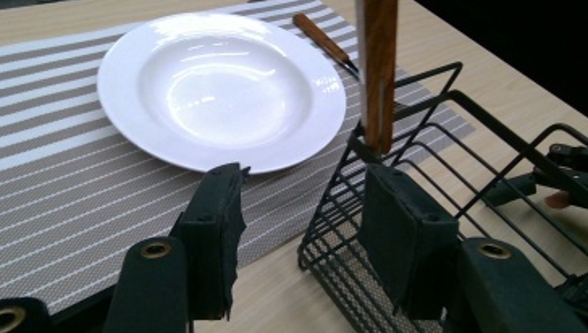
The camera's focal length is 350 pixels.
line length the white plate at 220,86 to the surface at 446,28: 37.0 cm
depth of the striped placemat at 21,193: 23.5 cm
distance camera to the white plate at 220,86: 33.5 cm
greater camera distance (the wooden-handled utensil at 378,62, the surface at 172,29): the surface at 172,29
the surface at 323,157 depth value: 31.6 cm
